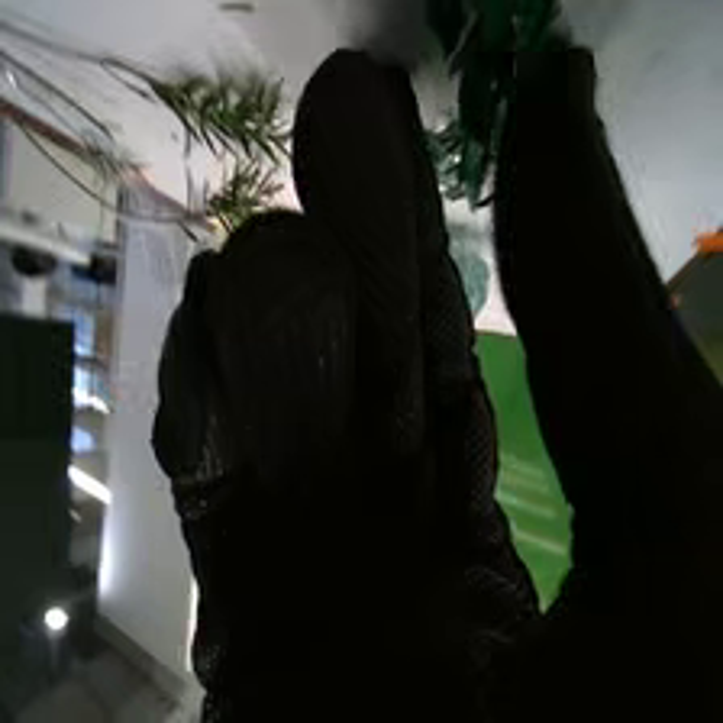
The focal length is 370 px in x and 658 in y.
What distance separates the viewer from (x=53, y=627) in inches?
121.64

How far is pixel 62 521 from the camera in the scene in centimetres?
79.6

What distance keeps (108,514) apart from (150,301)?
3.601 ft

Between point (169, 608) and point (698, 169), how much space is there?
132.72 inches

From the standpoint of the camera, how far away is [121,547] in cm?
299.7

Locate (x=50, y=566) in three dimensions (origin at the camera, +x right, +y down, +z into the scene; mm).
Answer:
(-676, 251, 776)

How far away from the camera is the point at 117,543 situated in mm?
3006

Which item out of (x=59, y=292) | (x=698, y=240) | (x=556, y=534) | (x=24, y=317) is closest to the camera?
(x=698, y=240)

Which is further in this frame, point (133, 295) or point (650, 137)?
point (133, 295)

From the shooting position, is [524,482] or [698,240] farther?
[524,482]

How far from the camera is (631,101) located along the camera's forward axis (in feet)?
0.346

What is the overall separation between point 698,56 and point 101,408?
456.4cm

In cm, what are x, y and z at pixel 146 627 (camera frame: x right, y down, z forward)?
(-175.1, 121.5, 290.3)

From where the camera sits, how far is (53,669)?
281.6cm

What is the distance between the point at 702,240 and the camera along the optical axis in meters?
0.148

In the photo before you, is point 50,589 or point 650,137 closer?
point 650,137

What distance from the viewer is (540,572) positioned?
123.3cm

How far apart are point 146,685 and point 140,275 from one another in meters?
1.837

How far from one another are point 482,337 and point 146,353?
2.712 meters

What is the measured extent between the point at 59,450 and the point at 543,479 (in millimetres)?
1349

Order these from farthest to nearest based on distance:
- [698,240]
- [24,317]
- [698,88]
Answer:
[24,317] > [698,240] > [698,88]

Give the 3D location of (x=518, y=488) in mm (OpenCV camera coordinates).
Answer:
(530, 253, 1258)

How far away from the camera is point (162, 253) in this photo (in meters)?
2.868
